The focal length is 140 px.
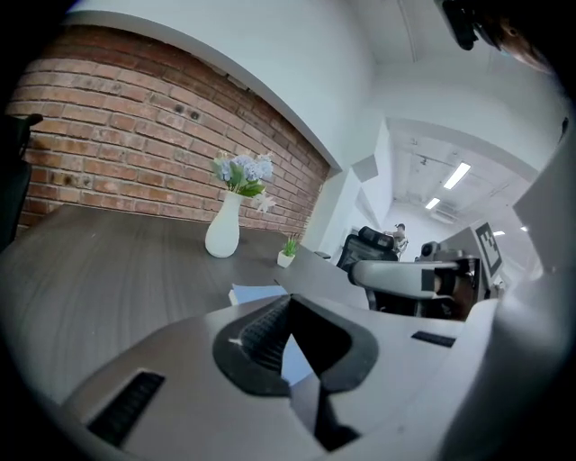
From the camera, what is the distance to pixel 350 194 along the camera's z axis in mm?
1245

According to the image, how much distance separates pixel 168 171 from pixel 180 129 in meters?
0.175

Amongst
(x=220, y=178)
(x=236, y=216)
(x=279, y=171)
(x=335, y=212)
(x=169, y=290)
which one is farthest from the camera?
(x=335, y=212)

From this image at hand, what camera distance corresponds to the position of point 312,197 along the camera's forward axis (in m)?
1.164

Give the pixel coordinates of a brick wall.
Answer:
(108, 144)

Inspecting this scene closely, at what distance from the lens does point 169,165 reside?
40.3 centimetres

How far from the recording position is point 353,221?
7.674 ft

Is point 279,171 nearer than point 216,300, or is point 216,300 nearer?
point 216,300

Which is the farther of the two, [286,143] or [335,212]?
[335,212]

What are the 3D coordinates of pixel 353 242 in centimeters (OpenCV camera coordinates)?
(64.6, 12.8, 128.1)

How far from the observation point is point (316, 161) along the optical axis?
101.3cm

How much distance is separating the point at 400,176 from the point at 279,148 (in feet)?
15.488

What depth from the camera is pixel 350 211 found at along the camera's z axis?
4.565ft

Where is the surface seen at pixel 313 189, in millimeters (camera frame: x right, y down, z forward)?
(214, -348, 1129)

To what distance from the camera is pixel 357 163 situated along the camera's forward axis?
1.023 m

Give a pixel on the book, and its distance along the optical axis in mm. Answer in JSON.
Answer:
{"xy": [255, 293], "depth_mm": 296}

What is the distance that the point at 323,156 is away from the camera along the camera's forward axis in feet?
3.145

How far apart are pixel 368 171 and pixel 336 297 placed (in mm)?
1243

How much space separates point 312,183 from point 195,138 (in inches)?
34.62
